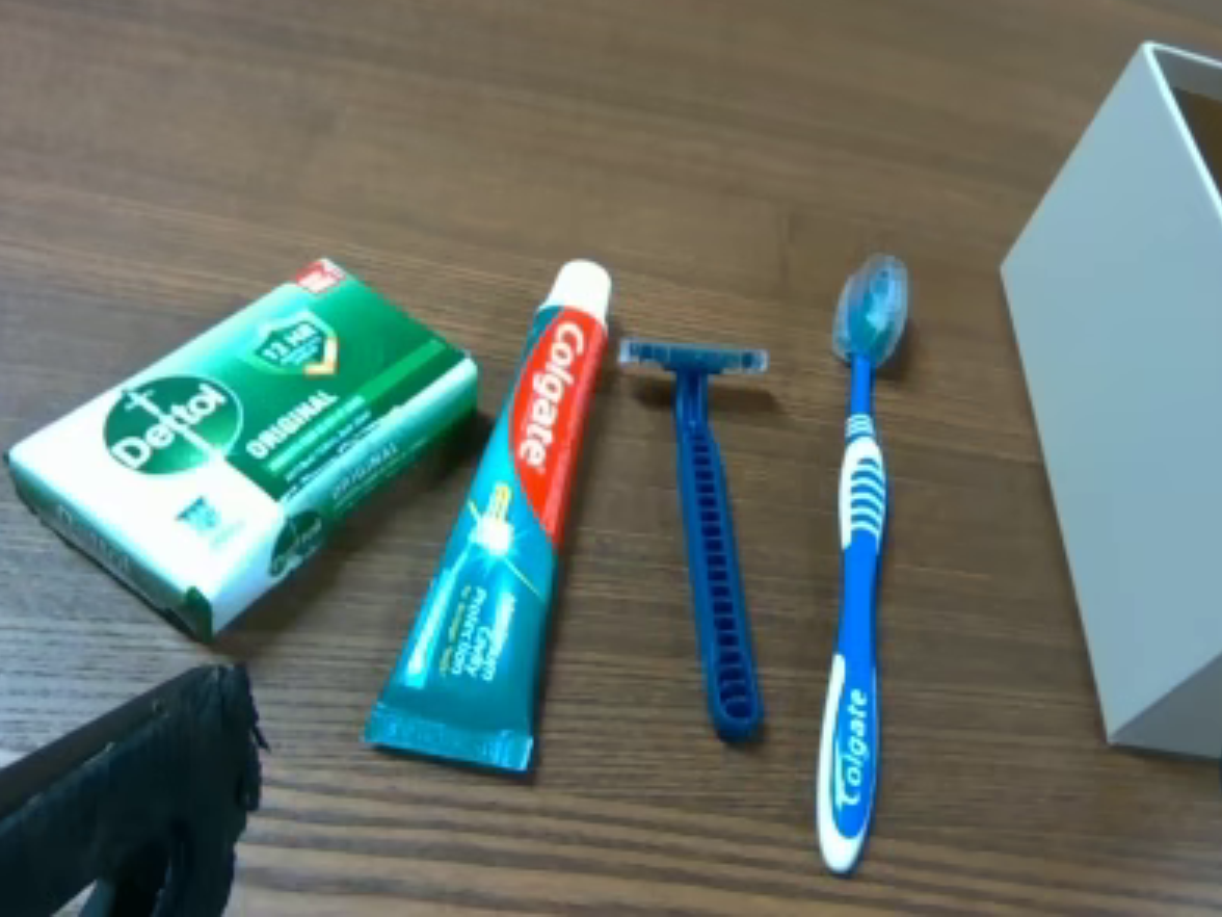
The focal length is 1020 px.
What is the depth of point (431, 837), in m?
0.205
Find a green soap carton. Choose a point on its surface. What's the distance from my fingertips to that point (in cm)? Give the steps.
Where the fingertips would meet: at (737, 716), depth ≈ 9.5 cm
Green soap carton: at (194, 478), depth ≈ 21.3 cm
Forward = object depth - fingertip depth = 21.3 - 9.5 = 11.8 cm
Right of the fingertips ≈ -11.6 cm
Down from the fingertips ≈ -0.8 cm
Total distance = √(forward² + right² + down²) = √(11.8² + (-11.6)² + (-0.8)²) = 16.6 cm
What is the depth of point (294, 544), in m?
0.224
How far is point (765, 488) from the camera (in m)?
0.290
